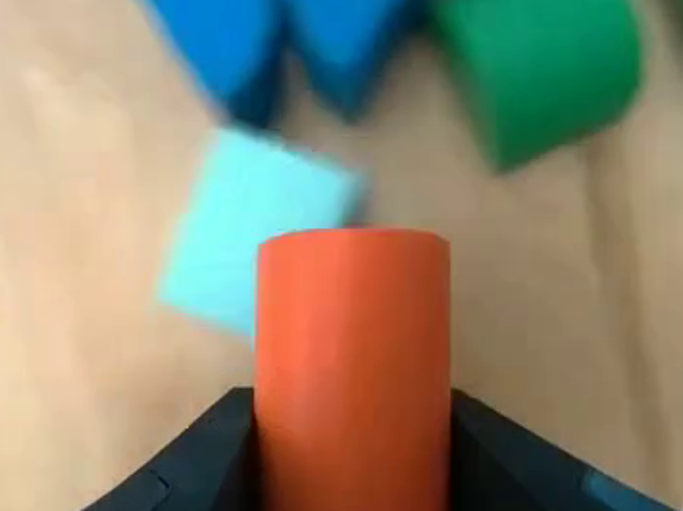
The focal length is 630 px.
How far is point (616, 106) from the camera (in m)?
0.118
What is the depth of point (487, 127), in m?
0.123
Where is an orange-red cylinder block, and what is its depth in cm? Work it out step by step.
Position in the image: (351, 429)
Endpoints: (258, 443), (449, 443)
Span in pixels = 449 - 258 = 191 px
Physical span: about 2.6 cm
Distance = focal length * physical span / span in pixels = 630 * 2.6 / 191 = 8.6 cm
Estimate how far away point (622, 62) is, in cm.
11.2
